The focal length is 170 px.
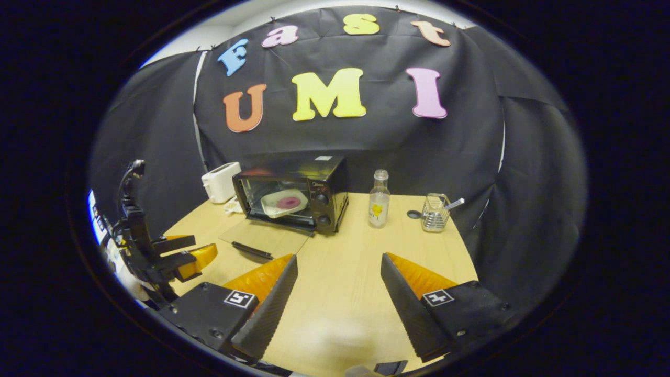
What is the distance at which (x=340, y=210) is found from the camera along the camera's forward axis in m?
0.511

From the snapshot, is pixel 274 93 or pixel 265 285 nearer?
pixel 265 285

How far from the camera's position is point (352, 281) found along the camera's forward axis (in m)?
0.321

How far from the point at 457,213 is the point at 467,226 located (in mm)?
156

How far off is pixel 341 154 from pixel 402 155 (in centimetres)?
28.5

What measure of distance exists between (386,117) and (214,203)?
980mm

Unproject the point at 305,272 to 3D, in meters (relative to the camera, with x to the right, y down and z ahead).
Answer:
(-0.070, 0.213, 0.353)

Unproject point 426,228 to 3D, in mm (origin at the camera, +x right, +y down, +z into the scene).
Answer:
(278, 118, 444)

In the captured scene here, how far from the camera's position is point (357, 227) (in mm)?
510

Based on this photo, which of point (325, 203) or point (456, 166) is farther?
point (456, 166)

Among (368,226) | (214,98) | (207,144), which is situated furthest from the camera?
(207,144)

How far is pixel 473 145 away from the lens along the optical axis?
1.830 feet

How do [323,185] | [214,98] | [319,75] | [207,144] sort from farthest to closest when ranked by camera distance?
[207,144] → [214,98] → [319,75] → [323,185]

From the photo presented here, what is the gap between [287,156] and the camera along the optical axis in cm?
81.8

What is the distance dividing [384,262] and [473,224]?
99.5 cm

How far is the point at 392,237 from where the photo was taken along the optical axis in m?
0.447

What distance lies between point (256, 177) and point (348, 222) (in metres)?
0.335

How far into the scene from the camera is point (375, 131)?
0.677 meters

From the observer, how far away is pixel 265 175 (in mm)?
462

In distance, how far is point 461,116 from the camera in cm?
52.5

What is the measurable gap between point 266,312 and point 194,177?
1.123 m

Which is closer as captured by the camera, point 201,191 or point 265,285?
point 265,285

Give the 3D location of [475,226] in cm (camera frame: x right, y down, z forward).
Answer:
(84.5, 22.9, 72.7)
